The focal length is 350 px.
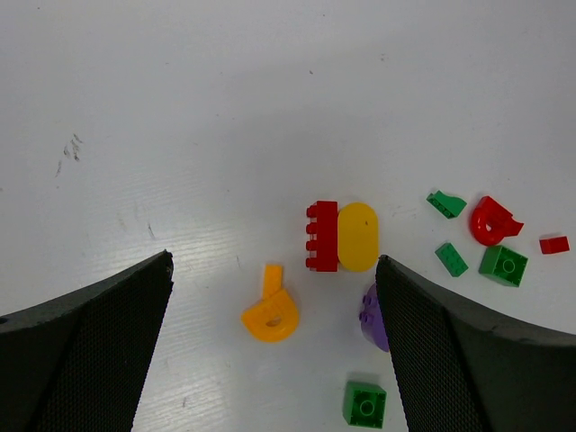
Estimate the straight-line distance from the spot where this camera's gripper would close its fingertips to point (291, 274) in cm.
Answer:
19.3

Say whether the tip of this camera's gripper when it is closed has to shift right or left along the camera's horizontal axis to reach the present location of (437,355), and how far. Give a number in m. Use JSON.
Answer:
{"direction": "right", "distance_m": 0.044}

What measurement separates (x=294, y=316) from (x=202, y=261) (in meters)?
0.100

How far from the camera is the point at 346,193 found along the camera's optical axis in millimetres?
355

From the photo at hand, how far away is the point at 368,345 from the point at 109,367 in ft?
0.935

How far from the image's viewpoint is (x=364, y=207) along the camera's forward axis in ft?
1.064

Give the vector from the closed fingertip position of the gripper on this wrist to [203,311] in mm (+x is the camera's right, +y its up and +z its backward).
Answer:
(-71, -69, -175)

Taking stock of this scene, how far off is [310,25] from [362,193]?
188 mm

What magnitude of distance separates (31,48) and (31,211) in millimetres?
159

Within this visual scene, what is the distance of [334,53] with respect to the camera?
0.373 m

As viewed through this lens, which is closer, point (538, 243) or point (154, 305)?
point (154, 305)

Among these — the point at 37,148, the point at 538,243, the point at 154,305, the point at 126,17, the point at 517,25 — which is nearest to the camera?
the point at 154,305

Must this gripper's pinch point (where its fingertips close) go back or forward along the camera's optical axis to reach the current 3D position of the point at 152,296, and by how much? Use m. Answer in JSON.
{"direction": "back", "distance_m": 0.022}

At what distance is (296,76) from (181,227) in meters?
0.192

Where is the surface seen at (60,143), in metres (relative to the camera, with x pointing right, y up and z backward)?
(-0.212, 0.070, -0.327)

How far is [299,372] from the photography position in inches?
12.92

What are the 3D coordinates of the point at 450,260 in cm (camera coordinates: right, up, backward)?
(16.4, -4.2, -35.1)

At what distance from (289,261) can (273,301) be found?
41mm

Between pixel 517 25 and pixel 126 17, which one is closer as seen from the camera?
pixel 126 17

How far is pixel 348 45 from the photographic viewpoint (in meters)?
0.376

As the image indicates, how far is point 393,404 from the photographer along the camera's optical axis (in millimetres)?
335

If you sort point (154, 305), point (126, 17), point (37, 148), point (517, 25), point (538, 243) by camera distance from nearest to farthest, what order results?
point (154, 305) → point (37, 148) → point (126, 17) → point (538, 243) → point (517, 25)

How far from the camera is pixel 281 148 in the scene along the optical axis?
35.3cm

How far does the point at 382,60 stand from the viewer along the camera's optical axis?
378 millimetres

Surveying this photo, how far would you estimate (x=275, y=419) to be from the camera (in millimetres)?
321

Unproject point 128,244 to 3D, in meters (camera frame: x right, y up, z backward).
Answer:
(-0.146, -0.024, -0.324)

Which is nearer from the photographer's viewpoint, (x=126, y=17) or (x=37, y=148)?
(x=37, y=148)
